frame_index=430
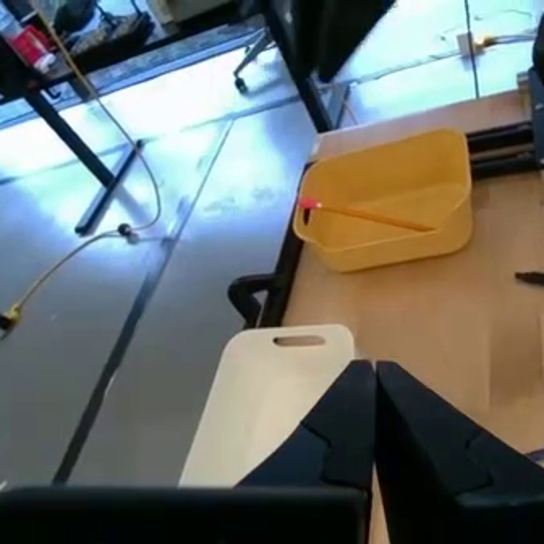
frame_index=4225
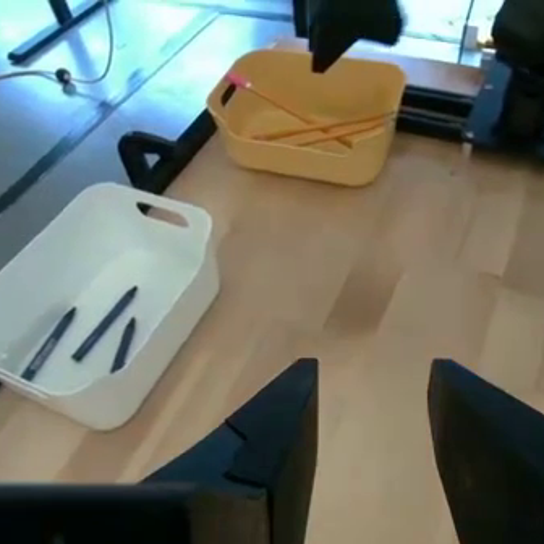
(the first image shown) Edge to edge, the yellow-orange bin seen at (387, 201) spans 8.6in.
